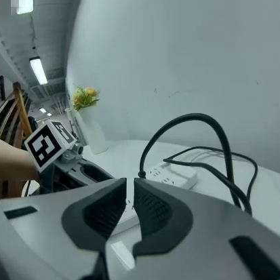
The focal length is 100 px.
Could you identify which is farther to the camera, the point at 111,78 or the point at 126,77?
the point at 111,78

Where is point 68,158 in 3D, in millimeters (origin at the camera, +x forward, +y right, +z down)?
(153, -122, 36)

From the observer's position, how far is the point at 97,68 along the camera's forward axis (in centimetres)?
64.7

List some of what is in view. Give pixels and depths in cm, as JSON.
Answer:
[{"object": "strip", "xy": [171, 175], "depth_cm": 20.7}]

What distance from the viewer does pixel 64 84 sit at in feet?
8.654

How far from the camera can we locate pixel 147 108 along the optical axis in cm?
45.6

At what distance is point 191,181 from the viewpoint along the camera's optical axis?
7.59 inches

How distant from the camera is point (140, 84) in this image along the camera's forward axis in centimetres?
42.5

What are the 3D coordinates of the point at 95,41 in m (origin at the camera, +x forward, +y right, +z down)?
(0.511, -0.310, -0.727)

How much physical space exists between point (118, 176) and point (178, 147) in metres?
0.234

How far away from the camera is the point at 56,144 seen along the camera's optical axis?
0.128 m

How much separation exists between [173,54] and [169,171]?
34.8cm

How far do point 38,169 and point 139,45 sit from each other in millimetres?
519

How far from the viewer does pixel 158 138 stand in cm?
47.3

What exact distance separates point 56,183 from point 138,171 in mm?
212

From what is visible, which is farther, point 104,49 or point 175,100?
point 104,49

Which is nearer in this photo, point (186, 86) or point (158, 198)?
point (158, 198)

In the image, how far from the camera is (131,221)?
0.476ft
